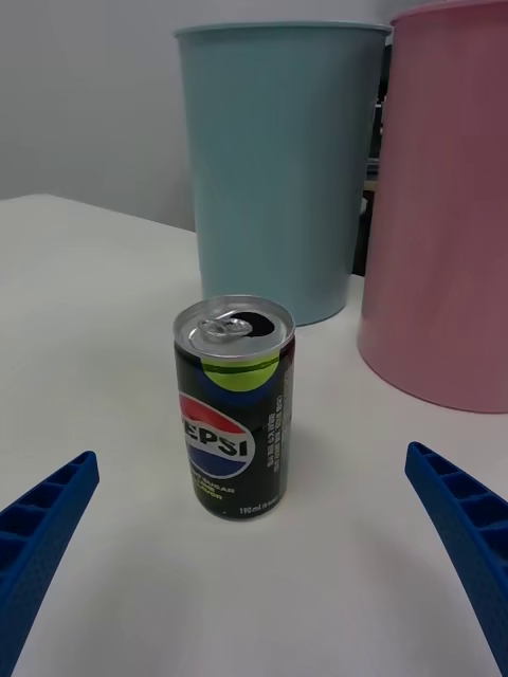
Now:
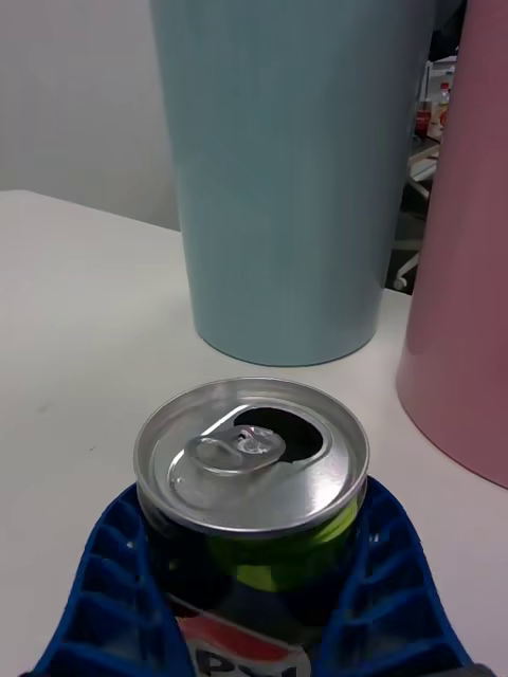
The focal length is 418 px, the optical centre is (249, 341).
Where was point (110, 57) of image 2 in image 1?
[124, 74]
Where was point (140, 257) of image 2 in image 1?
[158, 249]
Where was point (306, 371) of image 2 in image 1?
hidden
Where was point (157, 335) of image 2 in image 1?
[175, 305]
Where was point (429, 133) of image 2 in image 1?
hidden
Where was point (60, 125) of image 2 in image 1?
[76, 134]
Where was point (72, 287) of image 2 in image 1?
[104, 270]
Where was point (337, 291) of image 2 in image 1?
[312, 269]
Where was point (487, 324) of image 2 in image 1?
[404, 283]
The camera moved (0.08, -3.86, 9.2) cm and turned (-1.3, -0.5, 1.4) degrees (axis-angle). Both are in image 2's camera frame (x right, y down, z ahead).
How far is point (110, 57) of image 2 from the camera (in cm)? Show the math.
Same point in image 1: (124, 74)
Lens distortion: too large to triangulate
Estimated depth ≈ 125.6 cm
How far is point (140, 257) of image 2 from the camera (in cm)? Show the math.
Same point in image 1: (158, 249)
Lens distortion: small
With the camera's turn undone = (158, 249) rotated by (1.3, 0.5, -1.4) degrees = (159, 241)
Parallax in x = 159 - 140 = 19 px
Pixels from centre = 159 - 249 = -90 px
Depth = (focal length * move right - pixels from centre * move ahead) / parallax = (418 * 0.08 - (-90) * 9.2) / 19 = (33.44 - (-828)) / 19 = 861.44 / 19 = 45.3 cm
